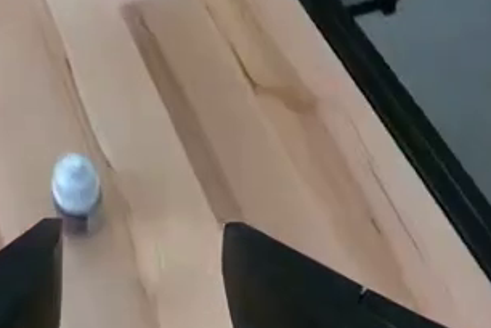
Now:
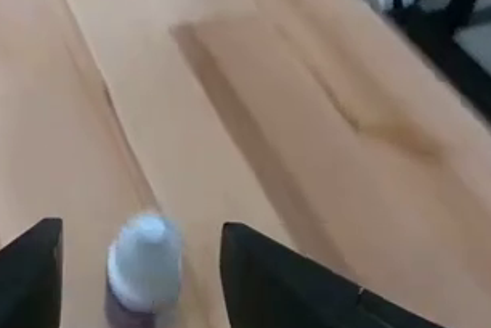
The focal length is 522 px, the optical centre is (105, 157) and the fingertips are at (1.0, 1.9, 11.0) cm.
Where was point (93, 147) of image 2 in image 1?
[56, 107]
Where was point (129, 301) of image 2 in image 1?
[66, 208]
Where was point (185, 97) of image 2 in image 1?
[127, 65]
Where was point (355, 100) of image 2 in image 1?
[259, 65]
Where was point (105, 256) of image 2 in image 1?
[50, 182]
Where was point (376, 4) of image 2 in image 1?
out of view
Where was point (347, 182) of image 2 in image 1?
[242, 132]
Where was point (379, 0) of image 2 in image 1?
out of view
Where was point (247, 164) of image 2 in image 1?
[171, 121]
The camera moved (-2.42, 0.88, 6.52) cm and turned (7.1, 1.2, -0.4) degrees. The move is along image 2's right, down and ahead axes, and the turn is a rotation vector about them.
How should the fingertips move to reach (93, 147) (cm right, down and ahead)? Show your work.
In image 1: (56, 107)
Lens distortion: small
With the camera's turn undone = (56, 107) rotated by (-7.1, -1.2, 0.4) degrees = (45, 171)
Disparity in x = 45 - 93 = -48 px
Pixels from centre = 45 - 105 = -60 px
Depth = (focal length * move right - pixels from centre * move ahead) / disparity = (522 * (-2.42) - (-60) * 6.52) / (-48) = (-1263.24 - (-391.2)) / (-48) = -872.04 / (-48) = 18.2 cm
Right of the camera = (x - centre x) * depth / focal length = (93 - 105) * 18.2 / 522 = -0.4 cm
Down from the camera = (y - centre y) * depth / focal length = (147 - 157) * 18.2 / 522 = -0.3 cm
Offset = (right, down, depth) - fingertips = (-0.4, -0.3, 18.2) - (1.0, 1.9, 11.0) = (-1.4, -2.2, 7.2) cm
Between the fingers? no
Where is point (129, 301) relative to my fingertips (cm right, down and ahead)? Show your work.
In image 1: (66, 208)
Lens distortion: small
With the camera's turn undone = (66, 208) rotated by (-7.1, -1.2, 0.4) degrees = (53, 274)
Disparity in x = 53 - 129 = -76 px
Pixels from centre = 53 - 105 = -52 px
Depth = (focal length * move right - pixels from centre * move ahead) / disparity = (522 * (-2.42) - (-52) * 6.52) / (-76) = (-1263.24 - (-339.04)) / (-76) = -924.2 / (-76) = 12.2 cm
Right of the camera = (x - centre x) * depth / focal length = (129 - 105) * 12.2 / 522 = 0.6 cm
Down from the camera = (y - centre y) * depth / focal length = (301 - 157) * 12.2 / 522 = 3.4 cm
Offset = (right, down, depth) - fingertips = (0.6, 3.4, 12.2) - (1.0, 1.9, 11.0) = (-0.4, 1.5, 1.2) cm
Between the fingers? maybe
